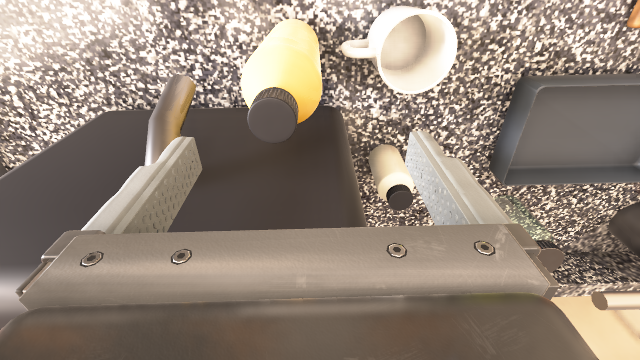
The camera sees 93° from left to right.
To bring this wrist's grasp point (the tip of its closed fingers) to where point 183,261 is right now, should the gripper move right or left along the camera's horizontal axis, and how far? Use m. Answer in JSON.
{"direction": "left", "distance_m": 0.022}

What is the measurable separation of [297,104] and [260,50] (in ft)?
0.208

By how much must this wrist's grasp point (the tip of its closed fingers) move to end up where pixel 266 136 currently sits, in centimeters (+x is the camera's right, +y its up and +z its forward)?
(-2.6, 1.3, 3.8)

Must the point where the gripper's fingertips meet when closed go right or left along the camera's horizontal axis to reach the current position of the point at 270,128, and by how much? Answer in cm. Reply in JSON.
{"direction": "left", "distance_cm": 2.3}

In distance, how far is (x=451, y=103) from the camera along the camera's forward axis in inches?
18.11

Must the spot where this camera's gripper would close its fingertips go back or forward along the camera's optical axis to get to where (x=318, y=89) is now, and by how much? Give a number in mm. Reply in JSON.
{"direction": "forward", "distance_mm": 85}

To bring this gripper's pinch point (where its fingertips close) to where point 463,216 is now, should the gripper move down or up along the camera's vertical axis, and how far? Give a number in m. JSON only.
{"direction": "down", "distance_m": 0.028}

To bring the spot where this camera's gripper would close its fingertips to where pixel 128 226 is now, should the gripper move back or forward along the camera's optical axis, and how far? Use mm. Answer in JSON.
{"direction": "back", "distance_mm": 62}

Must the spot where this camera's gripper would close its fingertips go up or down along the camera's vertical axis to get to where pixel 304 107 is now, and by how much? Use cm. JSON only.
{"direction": "up", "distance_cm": 4.0}

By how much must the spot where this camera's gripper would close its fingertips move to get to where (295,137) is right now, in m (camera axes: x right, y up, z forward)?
(-0.019, 0.033, 0.185)

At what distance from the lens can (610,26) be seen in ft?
1.331

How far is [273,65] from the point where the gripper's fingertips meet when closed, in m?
0.095

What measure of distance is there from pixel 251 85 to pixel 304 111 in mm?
44

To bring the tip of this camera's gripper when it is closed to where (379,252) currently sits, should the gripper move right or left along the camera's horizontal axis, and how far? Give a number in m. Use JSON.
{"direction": "right", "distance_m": 0.023}

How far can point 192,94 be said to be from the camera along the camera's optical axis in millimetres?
310

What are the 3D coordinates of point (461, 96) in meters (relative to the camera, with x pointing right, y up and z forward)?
(0.211, 0.125, 0.454)

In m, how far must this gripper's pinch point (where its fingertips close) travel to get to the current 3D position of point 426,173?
0.064

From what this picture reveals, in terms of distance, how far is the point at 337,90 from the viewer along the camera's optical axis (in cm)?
44.6

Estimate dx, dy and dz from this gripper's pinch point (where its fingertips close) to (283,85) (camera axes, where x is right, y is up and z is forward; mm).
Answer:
(-17, 51, 52)

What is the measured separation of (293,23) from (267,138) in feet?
0.700
